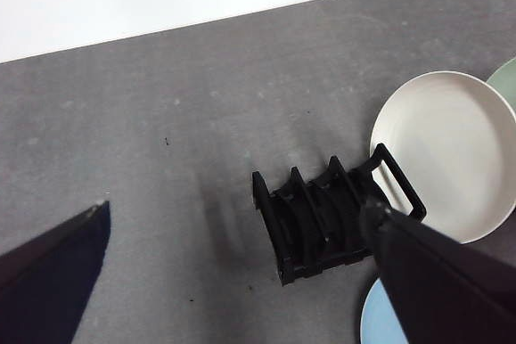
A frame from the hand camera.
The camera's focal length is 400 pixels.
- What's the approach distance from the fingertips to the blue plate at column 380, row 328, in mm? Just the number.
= 236
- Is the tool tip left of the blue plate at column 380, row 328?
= yes
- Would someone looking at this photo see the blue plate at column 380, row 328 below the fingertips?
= yes
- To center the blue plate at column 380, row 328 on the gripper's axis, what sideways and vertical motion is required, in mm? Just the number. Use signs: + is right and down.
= (160, 297)
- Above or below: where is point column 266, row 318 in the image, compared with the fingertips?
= below
